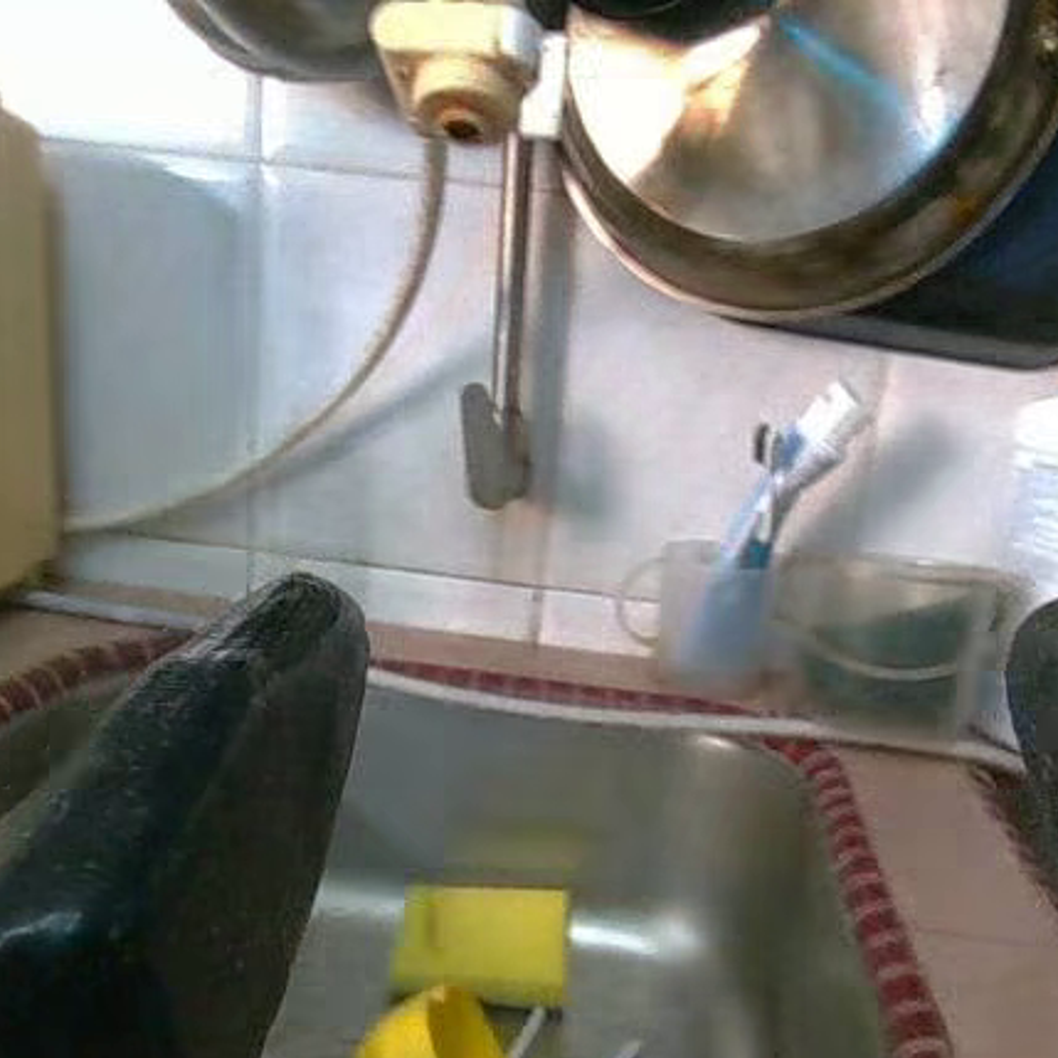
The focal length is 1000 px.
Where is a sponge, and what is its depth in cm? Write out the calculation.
Location: (494, 943)
Opposite edges: (396, 943), (566, 949)
Apparent size = √((566 − 396)² + (949 − 943)²) = 170 px
True size ≈ 9.3 cm
Distance from the camera = focal length × true size / apparent size = 1000 × 9.3 / 170 = 54.7 cm
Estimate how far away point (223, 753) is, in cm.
6.8
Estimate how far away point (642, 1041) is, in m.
0.517
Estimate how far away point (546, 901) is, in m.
0.568
